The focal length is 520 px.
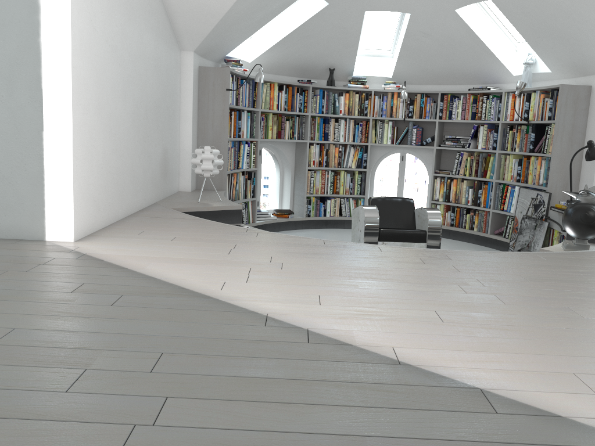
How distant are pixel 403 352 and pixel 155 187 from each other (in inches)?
136

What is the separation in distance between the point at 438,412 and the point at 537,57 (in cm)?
612

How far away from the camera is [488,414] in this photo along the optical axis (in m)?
1.33

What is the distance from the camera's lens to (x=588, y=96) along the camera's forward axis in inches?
224

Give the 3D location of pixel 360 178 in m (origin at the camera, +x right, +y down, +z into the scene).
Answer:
(0.93, -0.43, 7.61)

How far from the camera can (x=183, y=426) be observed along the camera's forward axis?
47.8 inches

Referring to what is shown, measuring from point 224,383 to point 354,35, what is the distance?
611 cm

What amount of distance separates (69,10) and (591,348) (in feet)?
9.67

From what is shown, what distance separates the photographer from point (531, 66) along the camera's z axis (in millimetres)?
6316

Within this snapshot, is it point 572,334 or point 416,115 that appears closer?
point 572,334

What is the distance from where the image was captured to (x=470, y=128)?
7.27 meters

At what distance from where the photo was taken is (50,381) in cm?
139

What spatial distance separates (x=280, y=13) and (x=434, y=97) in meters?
2.60

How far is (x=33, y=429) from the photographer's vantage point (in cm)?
117

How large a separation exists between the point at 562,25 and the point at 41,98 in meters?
4.81

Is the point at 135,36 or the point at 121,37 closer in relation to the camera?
the point at 121,37

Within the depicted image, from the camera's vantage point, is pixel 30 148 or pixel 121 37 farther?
pixel 121 37

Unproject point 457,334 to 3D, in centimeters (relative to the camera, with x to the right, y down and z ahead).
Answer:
(58, 46, 187)

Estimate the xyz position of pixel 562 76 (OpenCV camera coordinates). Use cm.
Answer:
(314, -156, 611)

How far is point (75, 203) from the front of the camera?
300cm

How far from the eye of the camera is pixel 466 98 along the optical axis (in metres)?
7.01

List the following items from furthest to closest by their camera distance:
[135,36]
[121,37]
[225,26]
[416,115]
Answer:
1. [416,115]
2. [225,26]
3. [135,36]
4. [121,37]

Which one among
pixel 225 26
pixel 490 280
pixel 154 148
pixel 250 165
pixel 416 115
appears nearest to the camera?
pixel 490 280
